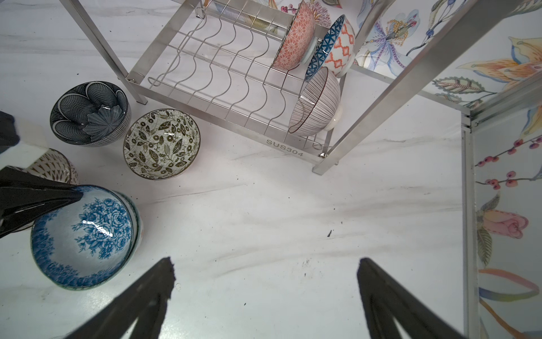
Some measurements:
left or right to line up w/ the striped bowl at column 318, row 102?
right
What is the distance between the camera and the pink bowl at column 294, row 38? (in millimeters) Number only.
325
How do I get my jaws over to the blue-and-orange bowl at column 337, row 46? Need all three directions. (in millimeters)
126 right / 104 up / 295 forward
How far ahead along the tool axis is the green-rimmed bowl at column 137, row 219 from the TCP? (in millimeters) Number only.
142
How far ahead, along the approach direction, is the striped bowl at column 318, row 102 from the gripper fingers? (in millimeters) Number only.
211
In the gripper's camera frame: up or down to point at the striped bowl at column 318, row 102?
up
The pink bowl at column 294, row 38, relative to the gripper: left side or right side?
right
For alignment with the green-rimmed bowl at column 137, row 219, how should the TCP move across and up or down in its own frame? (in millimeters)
174 left / 100 down
